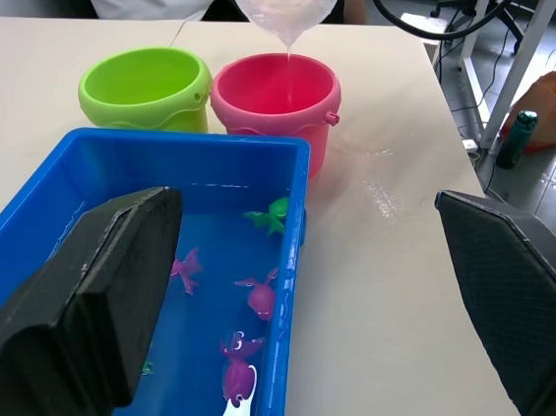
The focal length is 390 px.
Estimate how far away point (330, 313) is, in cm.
28.6
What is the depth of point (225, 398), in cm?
22.9
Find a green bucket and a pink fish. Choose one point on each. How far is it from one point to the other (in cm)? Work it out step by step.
Green bucket: pixel (124, 93), depth ≈ 39.6 cm
Pink fish: pixel (262, 298), depth ≈ 27.2 cm
Difference in the image plane ≈ 23.0 cm
Depth difference = 39.6 - 27.2 = 12.4 cm
Total distance = sqrt(difference in the image plane^2 + depth difference^2) = sqrt(23.0^2 + 12.4^2) = 26.1 cm
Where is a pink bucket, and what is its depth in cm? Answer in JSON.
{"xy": [251, 100], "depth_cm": 39.8}
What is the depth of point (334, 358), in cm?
26.1
